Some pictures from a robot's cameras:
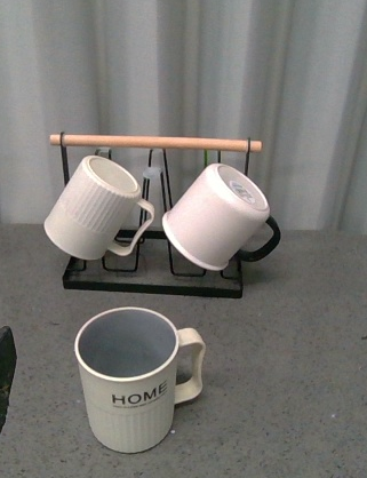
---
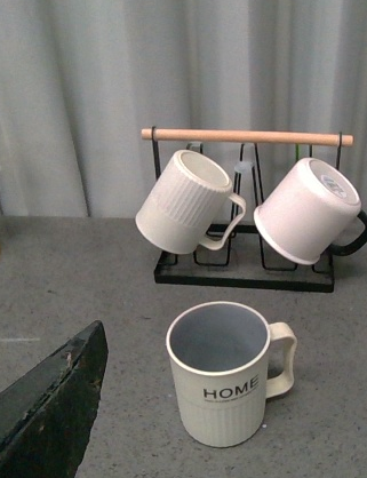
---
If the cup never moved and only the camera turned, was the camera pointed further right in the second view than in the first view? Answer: no
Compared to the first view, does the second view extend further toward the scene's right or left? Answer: left
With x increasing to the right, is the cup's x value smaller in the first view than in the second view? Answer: yes
